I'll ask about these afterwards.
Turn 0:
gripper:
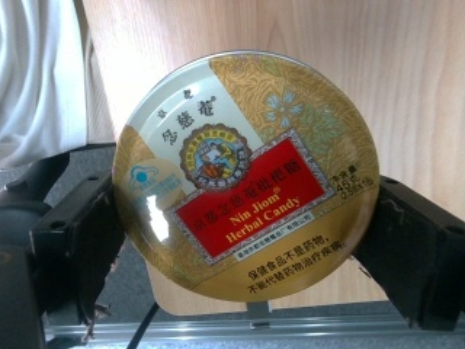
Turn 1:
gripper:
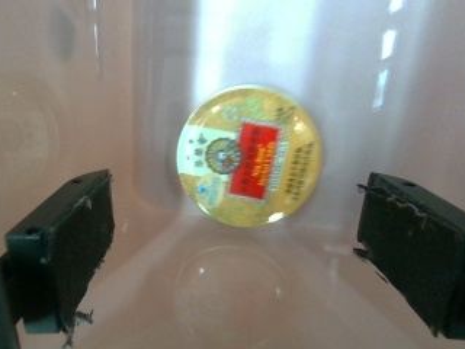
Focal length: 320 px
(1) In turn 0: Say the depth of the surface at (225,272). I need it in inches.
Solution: 3.4
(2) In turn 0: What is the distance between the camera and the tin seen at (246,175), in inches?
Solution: 3.1
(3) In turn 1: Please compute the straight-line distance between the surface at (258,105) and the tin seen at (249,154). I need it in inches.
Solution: 0.9
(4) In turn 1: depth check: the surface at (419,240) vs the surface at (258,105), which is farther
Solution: surface at (258,105)
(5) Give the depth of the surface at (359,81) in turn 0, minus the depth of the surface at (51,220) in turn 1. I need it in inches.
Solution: 6.5
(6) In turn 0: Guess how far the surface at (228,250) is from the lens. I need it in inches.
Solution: 3.3
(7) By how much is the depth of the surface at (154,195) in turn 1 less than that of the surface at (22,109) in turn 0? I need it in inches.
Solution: 2.3
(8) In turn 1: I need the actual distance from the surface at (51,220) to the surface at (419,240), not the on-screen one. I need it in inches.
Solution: 3.3
